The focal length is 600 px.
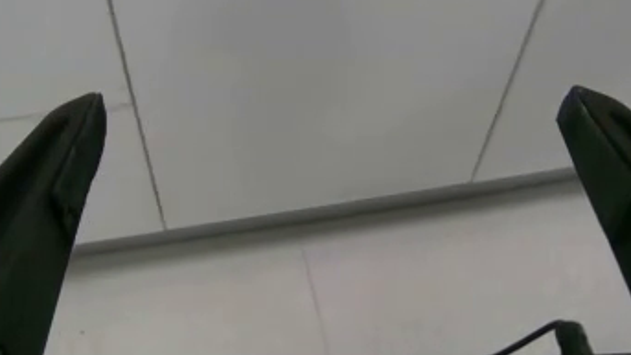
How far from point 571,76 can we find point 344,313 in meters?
0.390

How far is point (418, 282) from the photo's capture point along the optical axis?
814 millimetres

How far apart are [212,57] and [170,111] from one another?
0.239 ft

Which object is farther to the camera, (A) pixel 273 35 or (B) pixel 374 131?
(B) pixel 374 131

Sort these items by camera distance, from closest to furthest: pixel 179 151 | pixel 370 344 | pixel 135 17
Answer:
pixel 135 17 → pixel 179 151 → pixel 370 344

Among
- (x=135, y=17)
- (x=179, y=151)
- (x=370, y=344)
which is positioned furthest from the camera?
(x=370, y=344)

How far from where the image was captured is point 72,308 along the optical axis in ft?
2.489

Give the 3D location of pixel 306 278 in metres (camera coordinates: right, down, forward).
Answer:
(-0.013, 0.133, 0.806)

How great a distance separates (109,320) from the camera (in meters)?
0.751

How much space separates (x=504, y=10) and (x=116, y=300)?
56.8cm

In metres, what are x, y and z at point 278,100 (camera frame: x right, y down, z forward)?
(-0.036, -0.075, 0.594)

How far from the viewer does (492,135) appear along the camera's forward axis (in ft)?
2.378

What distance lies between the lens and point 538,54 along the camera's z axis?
63.7 cm

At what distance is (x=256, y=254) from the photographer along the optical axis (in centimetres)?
82.1

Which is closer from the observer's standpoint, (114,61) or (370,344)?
(114,61)

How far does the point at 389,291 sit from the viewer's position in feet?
2.638

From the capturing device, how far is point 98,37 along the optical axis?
0.491 meters

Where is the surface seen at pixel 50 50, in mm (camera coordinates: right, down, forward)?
(-219, -105, 491)

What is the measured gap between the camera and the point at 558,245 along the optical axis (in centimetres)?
86.5

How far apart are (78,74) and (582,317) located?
67.6cm

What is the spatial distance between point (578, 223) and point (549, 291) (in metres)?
0.130

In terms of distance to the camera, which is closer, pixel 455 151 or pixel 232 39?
pixel 232 39

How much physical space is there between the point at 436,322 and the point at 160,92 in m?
0.456
